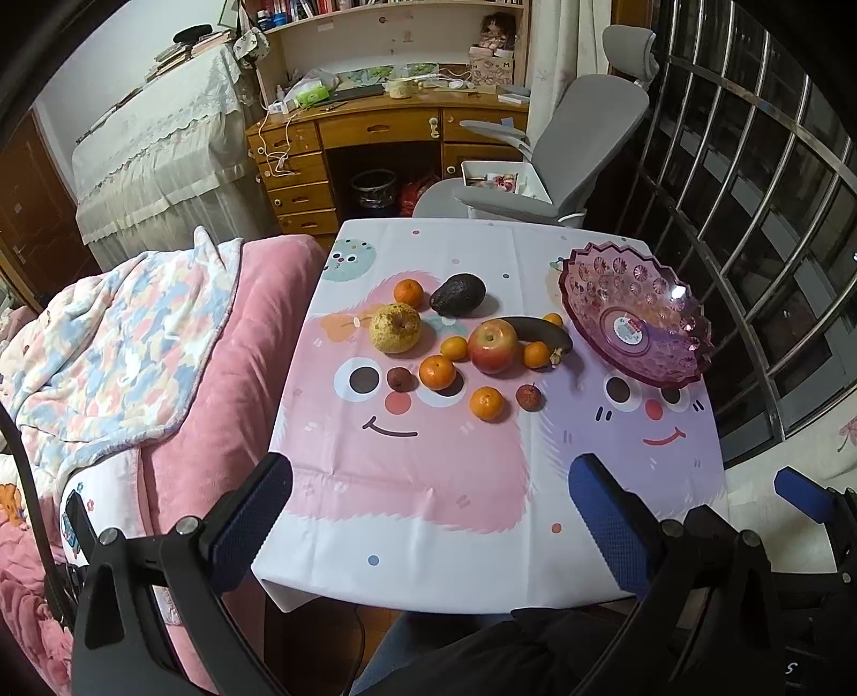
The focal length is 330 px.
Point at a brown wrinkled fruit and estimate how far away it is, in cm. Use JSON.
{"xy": [528, 395], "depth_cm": 39.0}
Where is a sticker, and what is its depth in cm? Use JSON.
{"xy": [626, 327], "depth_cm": 45.7}
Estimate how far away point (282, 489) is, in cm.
10.0
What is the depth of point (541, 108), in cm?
80.1
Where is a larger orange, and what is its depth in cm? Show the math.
Position in the image: (438, 370)
Edges: (424, 359), (450, 385)
Size in pixels = sqrt((450 - 424)^2 + (385 - 359)^2) = 37 px
True size: about 4.5 cm
Depth = focal length * true size / size in pixels = 330 * 4.5 / 37 = 40.1 cm
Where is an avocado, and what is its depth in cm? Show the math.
Position in the image: (459, 295)
Edges: (440, 314), (478, 277)
Size in pixels = sqrt((478 - 440)^2 + (314 - 277)^2) = 53 px
True size: about 7.6 cm
Depth = focal length * true size / size in pixels = 330 * 7.6 / 53 = 47.3 cm
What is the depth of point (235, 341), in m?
0.65
